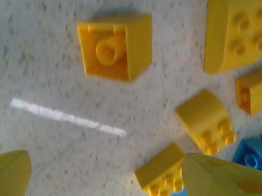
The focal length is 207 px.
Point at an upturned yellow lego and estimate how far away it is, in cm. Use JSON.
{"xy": [116, 45], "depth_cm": 10.8}
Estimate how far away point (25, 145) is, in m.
0.150
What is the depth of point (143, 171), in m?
0.186
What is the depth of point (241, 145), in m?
0.208
